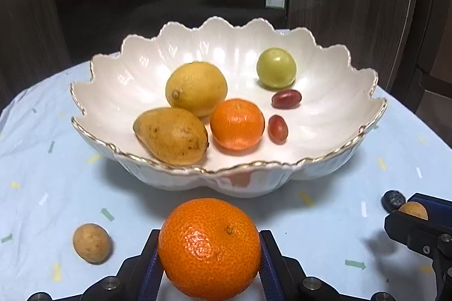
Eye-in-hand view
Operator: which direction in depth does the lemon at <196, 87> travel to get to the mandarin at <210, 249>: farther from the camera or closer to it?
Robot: closer
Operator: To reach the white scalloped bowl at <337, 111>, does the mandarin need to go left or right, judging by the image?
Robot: right
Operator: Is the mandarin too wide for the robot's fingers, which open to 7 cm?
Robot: nope
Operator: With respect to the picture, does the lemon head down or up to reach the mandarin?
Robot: down
